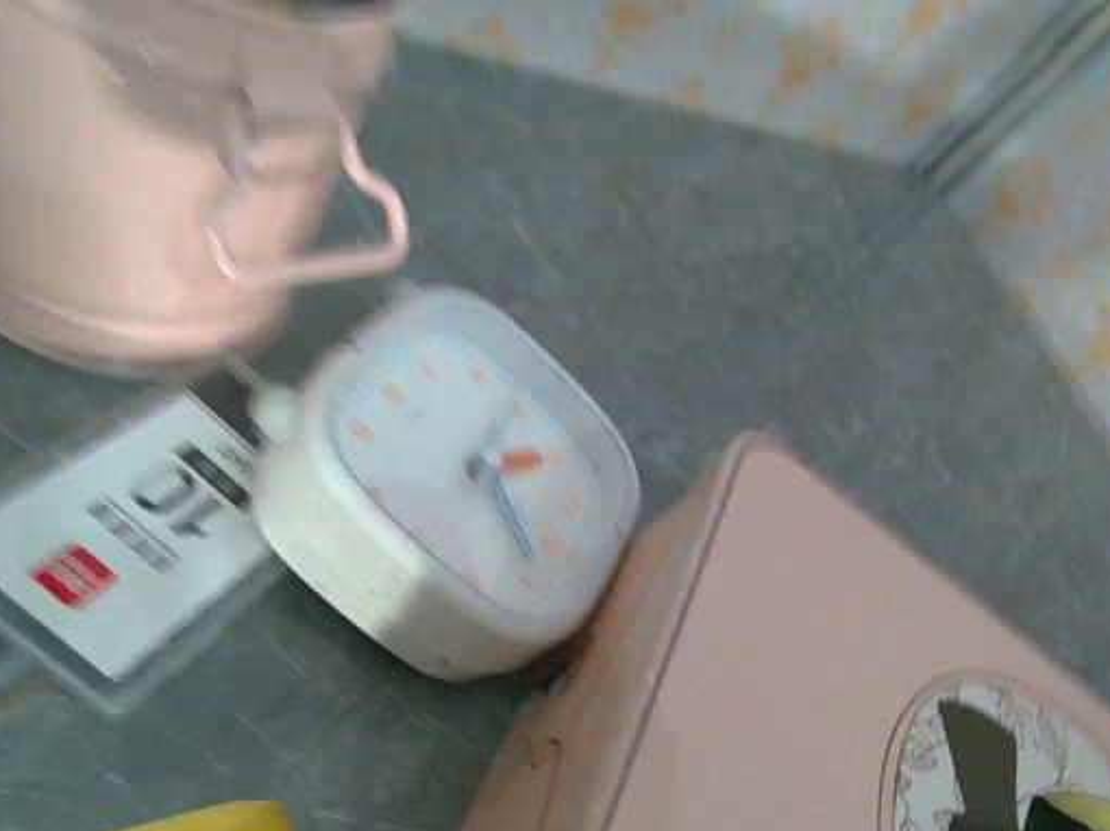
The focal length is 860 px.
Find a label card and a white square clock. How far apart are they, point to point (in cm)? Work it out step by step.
Label card: pixel (109, 544), depth ≈ 19.2 cm
White square clock: pixel (447, 479), depth ≈ 21.9 cm
Gap across the image ≈ 7.2 cm
Depth gap = 21.9 - 19.2 = 2.7 cm
Distance = sqrt(gap across the image^2 + depth gap^2) = sqrt(7.2^2 + 2.7^2) = 7.7 cm
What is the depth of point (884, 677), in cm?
20.1
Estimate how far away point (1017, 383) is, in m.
0.557
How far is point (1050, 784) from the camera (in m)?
0.218
